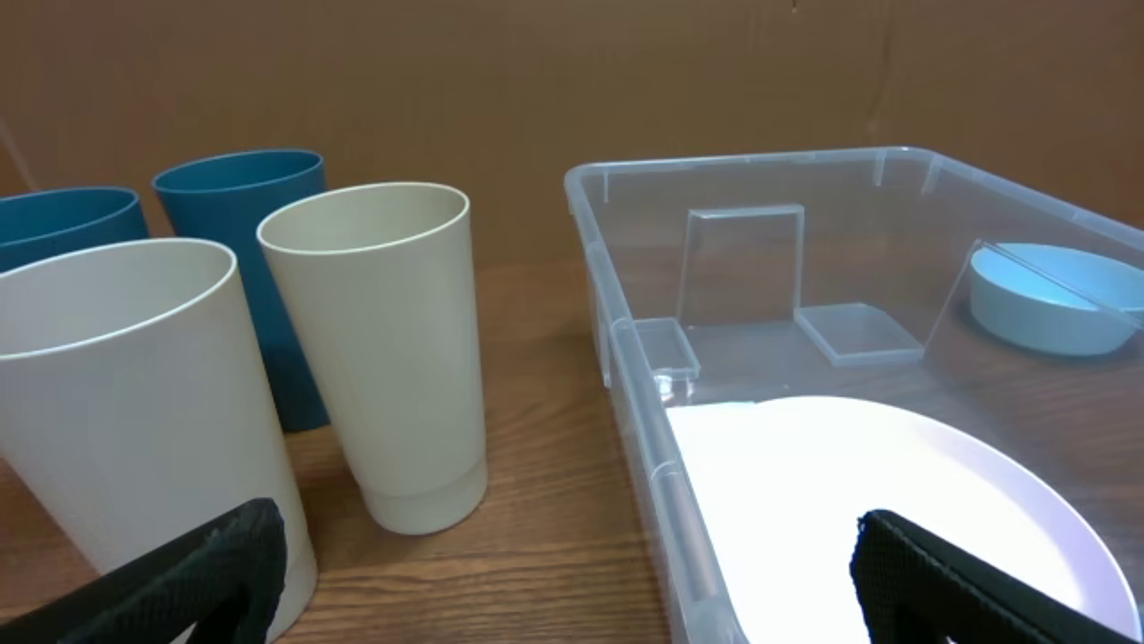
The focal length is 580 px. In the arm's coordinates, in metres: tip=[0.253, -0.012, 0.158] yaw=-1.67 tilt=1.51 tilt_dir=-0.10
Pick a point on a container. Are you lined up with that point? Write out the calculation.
Container: pixel (780, 274)
Where the gripper would land if lowered straight down: below the picture
Offset right in the picture ≈ 0.163 m
Offset up in the picture ≈ 0.364 m
Picture right, in the arm's axes = (cos(yaw), sin(yaw)) = (cos(-1.67), sin(-1.67)) = (-0.099, -0.995)
Picture up, in the arm's axes = (-sin(yaw), cos(yaw)) = (0.995, -0.099)
Move = offset right × picture right + offset up × picture up = 0.163 × (-0.099, -0.995) + 0.364 × (0.995, -0.099) = (0.346, -0.198) m
Target = tip + move = (0.253, -0.012) + (0.346, -0.198) = (0.599, -0.210) m
Length of the move = √(0.346² + (-0.198)²) = 0.399 m
Lined up (within 0.02 m)? 0.399 ≥ 0.02, so no
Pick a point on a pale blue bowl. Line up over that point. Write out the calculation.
Pale blue bowl: pixel (1026, 310)
Where the gripper would land if lowered straight down: below the picture
Offset right in the picture ≈ 0.285 m
Offset up in the picture ≈ 0.256 m
Picture right, in the arm's axes = (cos(yaw), sin(yaw)) = (cos(-1.67), sin(-1.67)) = (-0.099, -0.995)
Picture up, in the arm's axes = (-sin(yaw), cos(yaw)) = (0.995, -0.099)
Move = offset right × picture right + offset up × picture up = 0.285 × (-0.099, -0.995) + 0.256 × (0.995, -0.099) = (0.227, -0.309) m
Target = tip + move = (0.253, -0.012) + (0.227, -0.309) = (0.480, -0.321) m
Length of the move = √(0.227² + (-0.309)²) = 0.383 m
Lined up already (within 0.02 m)? 0.383 ≥ 0.02, so no
